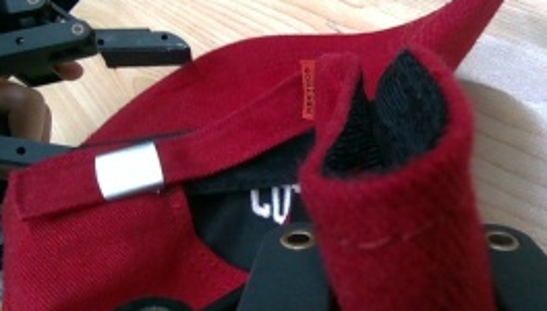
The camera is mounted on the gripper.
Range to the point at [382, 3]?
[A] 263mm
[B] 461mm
A

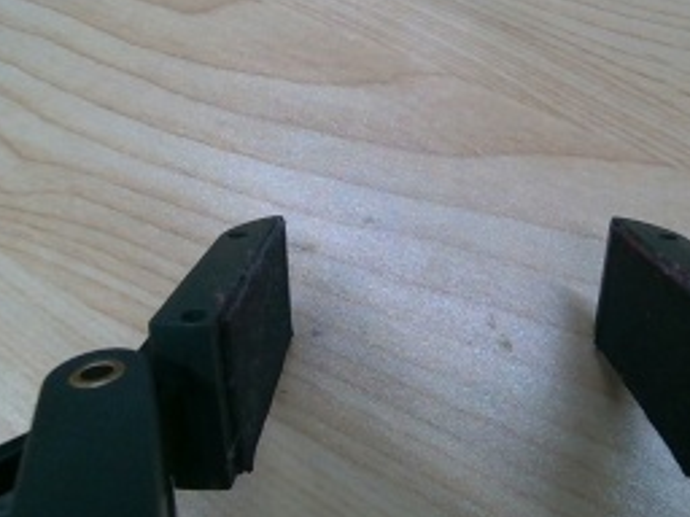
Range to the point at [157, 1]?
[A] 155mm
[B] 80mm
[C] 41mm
A

